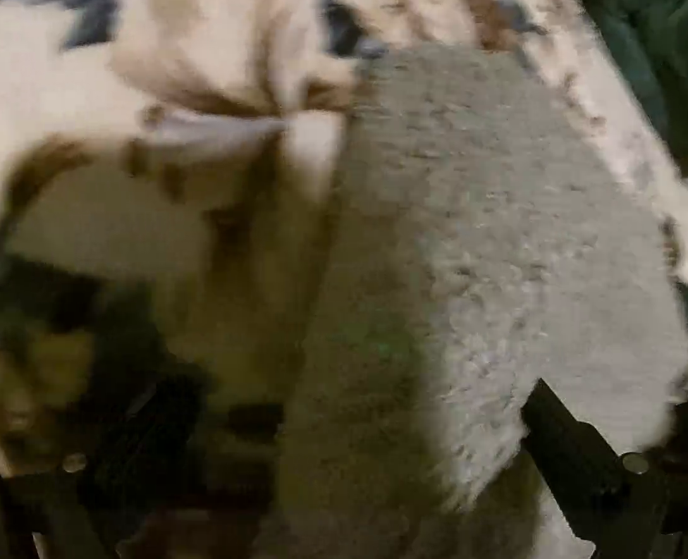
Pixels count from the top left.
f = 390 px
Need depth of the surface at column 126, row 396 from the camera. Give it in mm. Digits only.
100

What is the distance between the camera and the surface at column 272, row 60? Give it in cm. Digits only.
13.6

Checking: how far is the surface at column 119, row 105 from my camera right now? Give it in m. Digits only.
0.102

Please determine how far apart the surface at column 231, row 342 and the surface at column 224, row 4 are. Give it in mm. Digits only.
133

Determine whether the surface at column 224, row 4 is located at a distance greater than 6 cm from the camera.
yes

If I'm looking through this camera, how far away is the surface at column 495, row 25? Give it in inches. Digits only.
9.8

